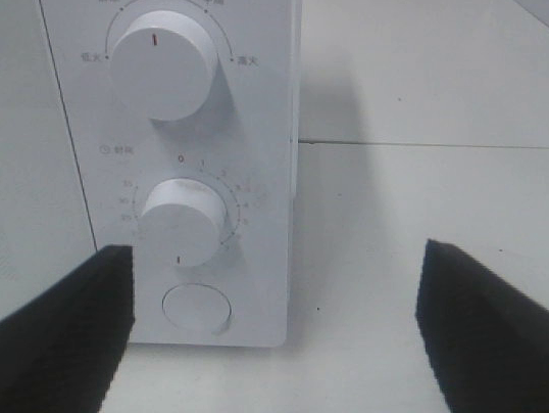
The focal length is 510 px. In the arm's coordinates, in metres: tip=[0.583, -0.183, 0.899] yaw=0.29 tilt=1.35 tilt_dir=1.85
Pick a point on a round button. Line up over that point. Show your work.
Round button: at (196, 309)
Where the gripper would land: below the image
Gap right in the image ≈ -0.035 m
Gap up in the image ≈ 0.093 m
Image right, in the arm's axes = (cos(yaw), sin(yaw)) = (cos(0.29), sin(0.29)) = (0.958, 0.286)
Image up, in the arm's axes = (-sin(yaw), cos(yaw)) = (-0.286, 0.958)
Move = gap right · image right + gap up · image up = -0.035 · (0.958, 0.286) + 0.093 · (-0.286, 0.958) = (-0.060, 0.079) m
New position = tip + move = (0.583, -0.183) + (-0.060, 0.079) = (0.523, -0.104) m
Length of the move = √((-0.060)² + 0.079²) = 0.099 m
Already lined up (within 0.02 m)? 0.099 ≥ 0.02, so no
